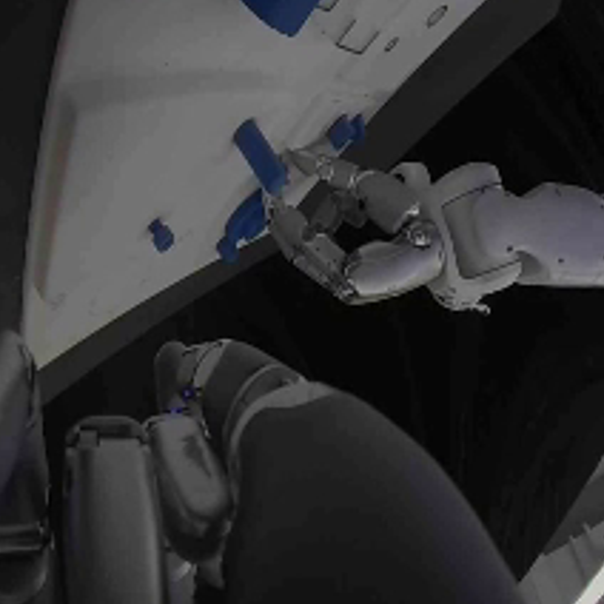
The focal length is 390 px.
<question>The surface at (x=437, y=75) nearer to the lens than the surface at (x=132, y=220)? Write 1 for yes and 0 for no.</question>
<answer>0</answer>
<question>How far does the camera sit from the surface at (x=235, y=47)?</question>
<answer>18.1 centimeters</answer>
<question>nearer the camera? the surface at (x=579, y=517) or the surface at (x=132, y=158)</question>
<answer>the surface at (x=132, y=158)</answer>
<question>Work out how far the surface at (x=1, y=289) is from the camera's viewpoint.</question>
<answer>16.4 centimeters</answer>
